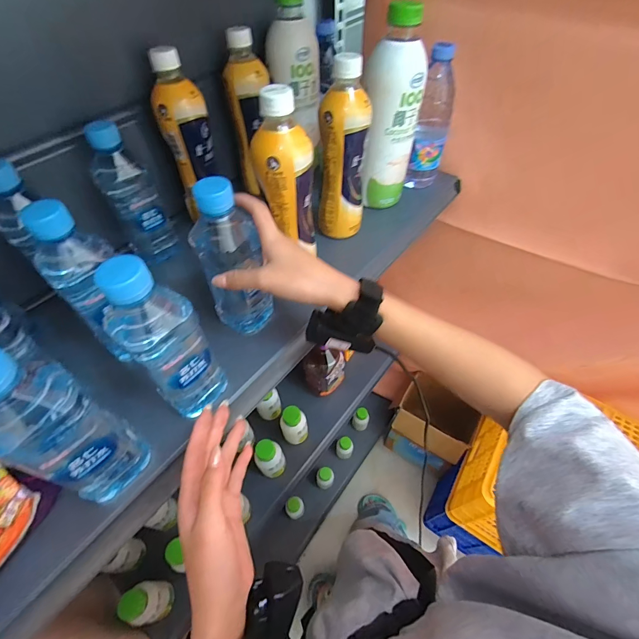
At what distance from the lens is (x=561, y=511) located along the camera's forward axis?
0.230m

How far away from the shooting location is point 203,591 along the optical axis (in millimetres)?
231

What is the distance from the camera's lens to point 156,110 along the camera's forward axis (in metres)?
0.408

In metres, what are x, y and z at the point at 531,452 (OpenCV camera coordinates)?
(0.169, 0.106, 0.268)

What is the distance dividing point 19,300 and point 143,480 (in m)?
0.296

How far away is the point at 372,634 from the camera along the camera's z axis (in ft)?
1.127

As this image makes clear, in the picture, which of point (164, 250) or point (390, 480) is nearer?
point (164, 250)

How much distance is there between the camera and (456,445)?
43.72 inches

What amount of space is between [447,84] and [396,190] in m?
0.156

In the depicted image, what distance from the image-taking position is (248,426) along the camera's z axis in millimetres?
785

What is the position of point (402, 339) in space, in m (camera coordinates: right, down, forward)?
(0.076, 0.019, 0.309)

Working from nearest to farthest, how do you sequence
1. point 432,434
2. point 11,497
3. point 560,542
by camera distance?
point 560,542 → point 11,497 → point 432,434

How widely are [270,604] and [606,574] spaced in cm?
23.7

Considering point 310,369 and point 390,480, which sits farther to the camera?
point 390,480

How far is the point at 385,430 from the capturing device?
1.331 meters

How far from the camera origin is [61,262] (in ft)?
0.949

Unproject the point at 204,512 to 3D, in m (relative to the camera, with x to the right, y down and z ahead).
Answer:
(-0.082, 0.137, 0.240)

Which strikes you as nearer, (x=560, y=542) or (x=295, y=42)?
(x=560, y=542)

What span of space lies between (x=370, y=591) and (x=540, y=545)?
0.246 meters

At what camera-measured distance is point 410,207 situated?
1.908 ft

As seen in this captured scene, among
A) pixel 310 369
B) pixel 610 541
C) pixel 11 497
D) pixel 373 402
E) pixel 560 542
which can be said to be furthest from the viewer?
pixel 373 402

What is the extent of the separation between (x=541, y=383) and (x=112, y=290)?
347 mm

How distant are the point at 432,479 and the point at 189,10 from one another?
4.757 feet
